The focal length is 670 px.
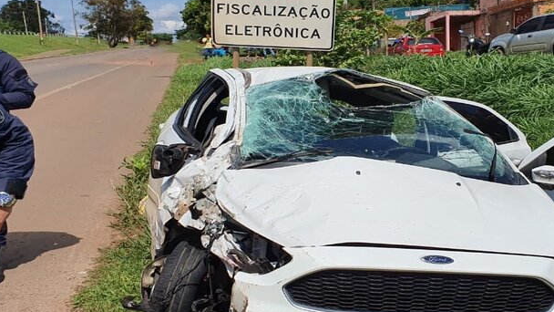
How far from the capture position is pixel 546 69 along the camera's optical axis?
31.9ft

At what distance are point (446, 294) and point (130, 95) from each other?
58.3ft

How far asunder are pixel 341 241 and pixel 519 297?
0.80 m

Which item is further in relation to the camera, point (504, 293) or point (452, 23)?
point (452, 23)

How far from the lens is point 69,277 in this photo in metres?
5.16

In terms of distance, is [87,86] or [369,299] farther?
[87,86]

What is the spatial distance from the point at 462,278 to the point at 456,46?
3517 centimetres

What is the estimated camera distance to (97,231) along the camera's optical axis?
637cm

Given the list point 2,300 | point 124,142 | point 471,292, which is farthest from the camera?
point 124,142

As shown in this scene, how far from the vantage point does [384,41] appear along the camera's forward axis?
63.0 ft

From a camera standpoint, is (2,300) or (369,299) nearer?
(369,299)

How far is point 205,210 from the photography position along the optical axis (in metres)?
3.34

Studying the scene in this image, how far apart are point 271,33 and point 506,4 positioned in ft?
76.4

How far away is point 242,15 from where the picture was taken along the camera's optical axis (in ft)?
21.6

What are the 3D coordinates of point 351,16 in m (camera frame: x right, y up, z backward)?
(1.40, 2.58, -12.63)

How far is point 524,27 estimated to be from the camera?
17639 millimetres

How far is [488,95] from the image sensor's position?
30.3 ft

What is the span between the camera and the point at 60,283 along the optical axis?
5049 mm

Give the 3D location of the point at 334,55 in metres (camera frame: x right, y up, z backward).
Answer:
(1.07, 1.81, -12.25)

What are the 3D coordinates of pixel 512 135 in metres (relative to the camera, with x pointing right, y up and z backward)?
(1.90, 0.17, -5.26)

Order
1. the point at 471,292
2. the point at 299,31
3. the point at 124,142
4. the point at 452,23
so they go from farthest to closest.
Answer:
the point at 452,23 → the point at 124,142 → the point at 299,31 → the point at 471,292

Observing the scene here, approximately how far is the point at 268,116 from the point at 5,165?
1.47 meters

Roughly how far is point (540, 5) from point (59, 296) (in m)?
21.2
